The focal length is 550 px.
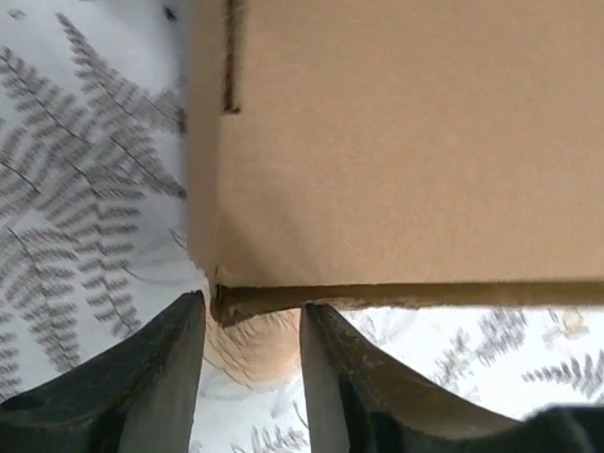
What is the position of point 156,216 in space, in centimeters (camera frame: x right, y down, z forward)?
(-4.3, -0.3, 15.9)

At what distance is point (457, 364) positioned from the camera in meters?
0.194

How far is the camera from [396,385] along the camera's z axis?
3.44 inches

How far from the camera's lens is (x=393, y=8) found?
0.135 m

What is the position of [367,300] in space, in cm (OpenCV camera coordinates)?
(1.8, 2.0, 15.4)

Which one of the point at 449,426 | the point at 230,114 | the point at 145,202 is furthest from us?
the point at 145,202

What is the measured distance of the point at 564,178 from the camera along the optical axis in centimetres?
15.3

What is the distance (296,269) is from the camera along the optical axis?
0.147 meters

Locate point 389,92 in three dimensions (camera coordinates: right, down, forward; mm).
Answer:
(21, -33, 139)

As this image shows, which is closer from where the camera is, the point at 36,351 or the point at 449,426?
the point at 449,426

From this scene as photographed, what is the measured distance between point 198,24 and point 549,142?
101 millimetres

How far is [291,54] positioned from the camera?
0.134 m

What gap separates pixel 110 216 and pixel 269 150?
0.171 feet

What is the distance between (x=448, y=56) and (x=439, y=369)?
105mm

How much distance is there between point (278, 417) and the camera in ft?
0.578

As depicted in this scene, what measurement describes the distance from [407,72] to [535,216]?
2.09 inches

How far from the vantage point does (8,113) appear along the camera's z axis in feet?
0.474

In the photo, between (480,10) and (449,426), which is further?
(480,10)

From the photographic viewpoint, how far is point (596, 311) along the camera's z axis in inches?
8.24

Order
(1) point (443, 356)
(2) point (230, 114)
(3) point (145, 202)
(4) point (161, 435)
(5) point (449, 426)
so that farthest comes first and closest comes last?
1. (1) point (443, 356)
2. (3) point (145, 202)
3. (2) point (230, 114)
4. (4) point (161, 435)
5. (5) point (449, 426)

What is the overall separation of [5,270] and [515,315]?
6.58 inches

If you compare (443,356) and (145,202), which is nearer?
(145,202)

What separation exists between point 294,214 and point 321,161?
0.015 metres
